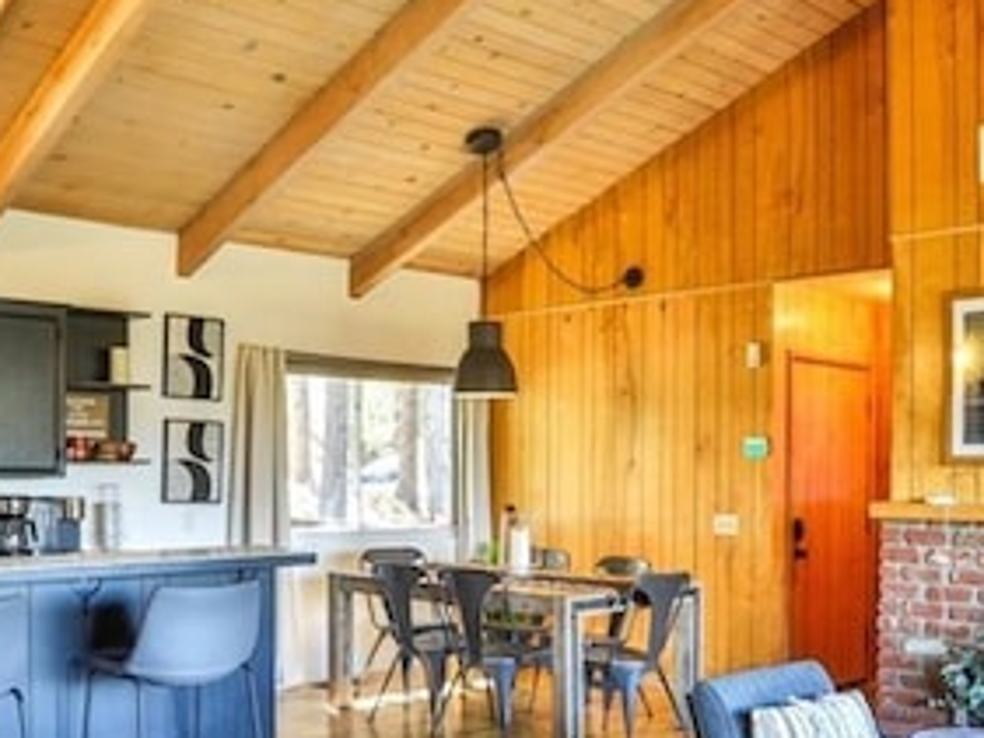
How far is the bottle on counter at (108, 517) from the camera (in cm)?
670.3
